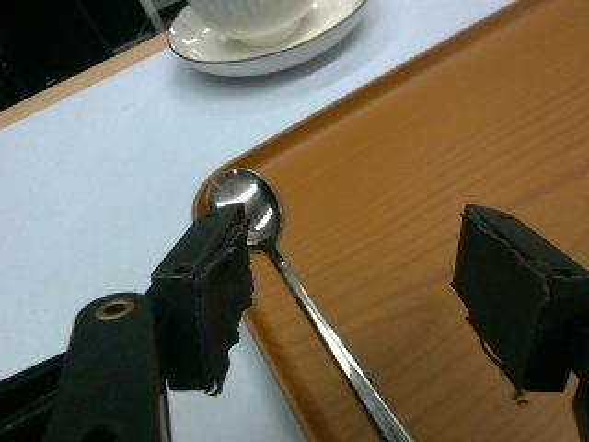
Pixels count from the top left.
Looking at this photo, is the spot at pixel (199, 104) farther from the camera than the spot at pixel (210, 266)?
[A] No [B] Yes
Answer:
B
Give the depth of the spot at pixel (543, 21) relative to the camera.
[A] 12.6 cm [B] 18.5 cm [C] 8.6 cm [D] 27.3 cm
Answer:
D
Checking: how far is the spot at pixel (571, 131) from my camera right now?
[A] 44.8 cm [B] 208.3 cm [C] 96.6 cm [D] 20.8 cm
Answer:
D
